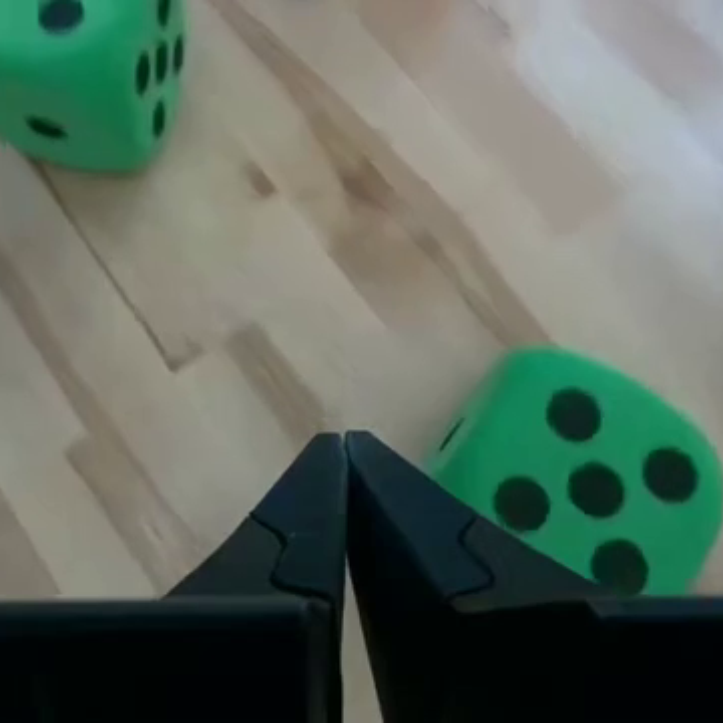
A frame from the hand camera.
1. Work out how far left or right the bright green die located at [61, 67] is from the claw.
Left 3.7 inches.
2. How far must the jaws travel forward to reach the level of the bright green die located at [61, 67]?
Roughly 6.4 inches.
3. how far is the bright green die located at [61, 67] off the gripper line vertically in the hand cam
Up 2.8 inches.
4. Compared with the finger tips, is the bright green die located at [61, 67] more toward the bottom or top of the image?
Top.
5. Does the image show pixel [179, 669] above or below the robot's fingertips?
Below.
